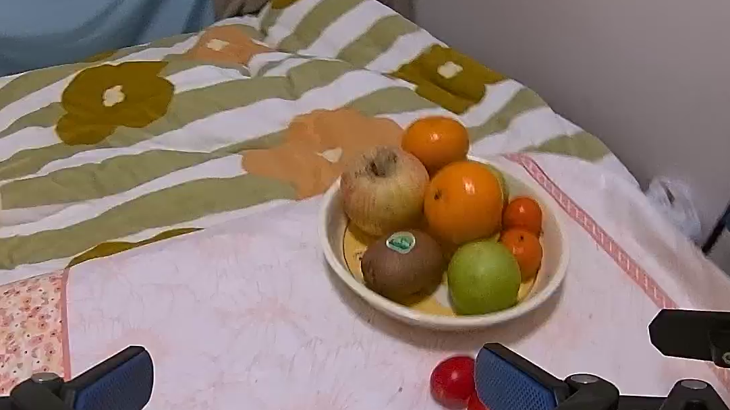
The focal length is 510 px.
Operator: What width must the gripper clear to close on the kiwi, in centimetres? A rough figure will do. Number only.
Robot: 6
